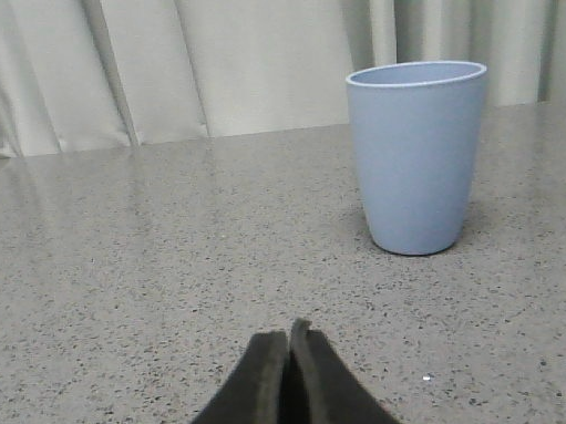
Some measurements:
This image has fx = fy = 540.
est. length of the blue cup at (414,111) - 12 cm
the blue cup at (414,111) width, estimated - 7 cm
